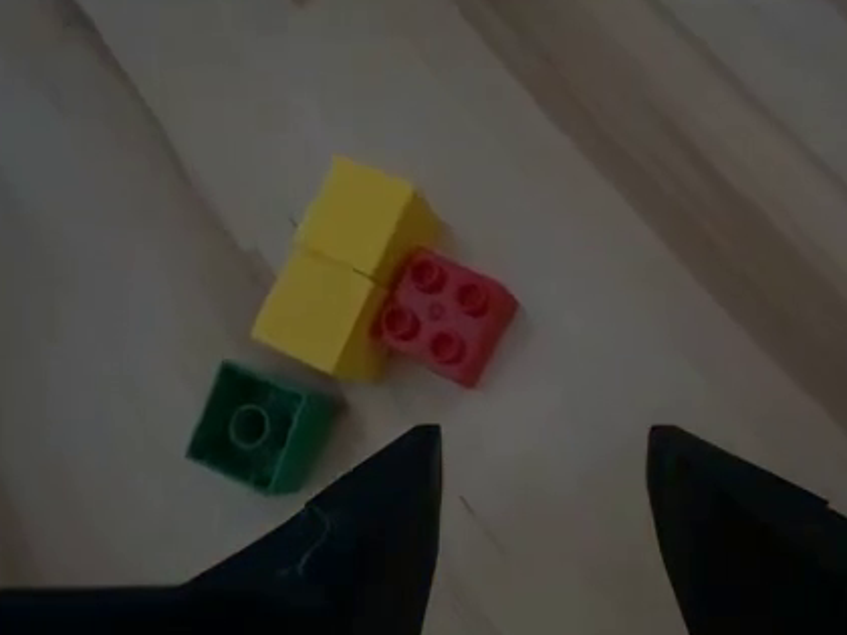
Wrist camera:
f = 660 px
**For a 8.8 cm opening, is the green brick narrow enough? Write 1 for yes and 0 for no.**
1

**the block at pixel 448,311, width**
3.5 cm

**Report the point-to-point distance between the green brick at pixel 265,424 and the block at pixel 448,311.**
6.8 cm

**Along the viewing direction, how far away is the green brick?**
20.4 cm

